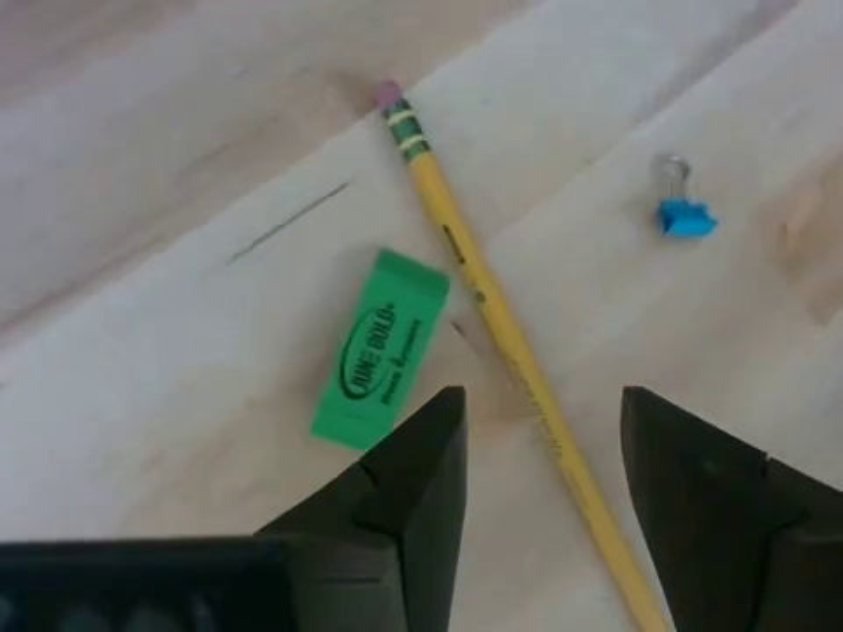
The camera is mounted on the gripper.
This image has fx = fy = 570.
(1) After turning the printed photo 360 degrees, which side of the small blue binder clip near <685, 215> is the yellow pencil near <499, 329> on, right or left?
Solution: Left
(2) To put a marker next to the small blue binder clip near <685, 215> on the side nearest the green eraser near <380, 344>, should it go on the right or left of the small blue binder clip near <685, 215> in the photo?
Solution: Left
